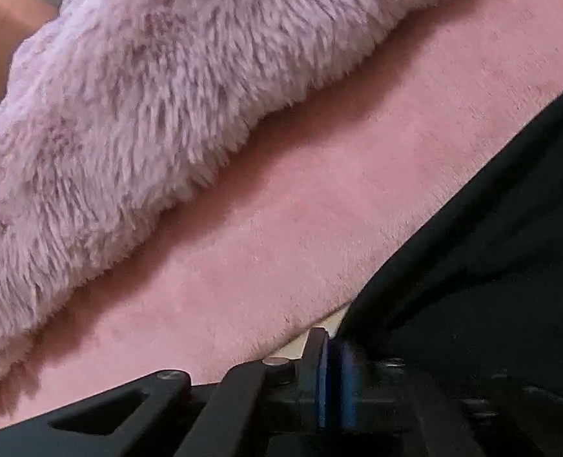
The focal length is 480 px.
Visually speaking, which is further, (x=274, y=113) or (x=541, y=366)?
(x=274, y=113)

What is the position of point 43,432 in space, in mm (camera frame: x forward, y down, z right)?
(69, 34, -41)

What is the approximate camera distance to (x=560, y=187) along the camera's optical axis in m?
0.13

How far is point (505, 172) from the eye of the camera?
13.5cm

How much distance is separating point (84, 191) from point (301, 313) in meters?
0.12

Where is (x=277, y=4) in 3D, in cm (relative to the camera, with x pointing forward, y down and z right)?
(17.5, -8.8, -0.3)

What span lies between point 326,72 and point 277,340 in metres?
0.12

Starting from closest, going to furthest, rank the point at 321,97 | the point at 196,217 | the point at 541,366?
1. the point at 541,366
2. the point at 321,97
3. the point at 196,217

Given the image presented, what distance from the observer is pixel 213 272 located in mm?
228

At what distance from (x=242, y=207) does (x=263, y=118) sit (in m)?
0.04

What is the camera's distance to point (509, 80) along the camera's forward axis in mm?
160

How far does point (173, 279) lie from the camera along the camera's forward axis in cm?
24.0

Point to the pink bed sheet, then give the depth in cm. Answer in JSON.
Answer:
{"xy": [396, 158], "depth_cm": 18.4}

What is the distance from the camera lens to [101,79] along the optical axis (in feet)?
0.64

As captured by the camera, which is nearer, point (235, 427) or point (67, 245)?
point (235, 427)

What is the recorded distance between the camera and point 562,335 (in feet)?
0.37

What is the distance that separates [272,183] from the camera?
21.3 cm

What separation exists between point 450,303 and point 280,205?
0.09m
